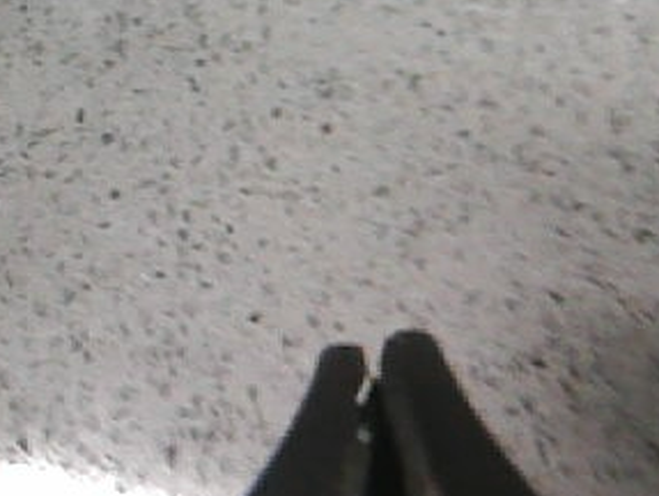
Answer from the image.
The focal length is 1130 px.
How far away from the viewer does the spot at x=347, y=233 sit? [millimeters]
210 mm.

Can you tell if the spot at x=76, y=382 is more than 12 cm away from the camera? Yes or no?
Yes.

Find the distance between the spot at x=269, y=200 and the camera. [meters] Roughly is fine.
0.21 m.

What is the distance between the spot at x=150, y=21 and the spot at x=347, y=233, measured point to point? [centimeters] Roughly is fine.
6 cm.

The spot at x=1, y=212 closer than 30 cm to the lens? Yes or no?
Yes.

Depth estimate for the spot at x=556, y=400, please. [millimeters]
197 mm.

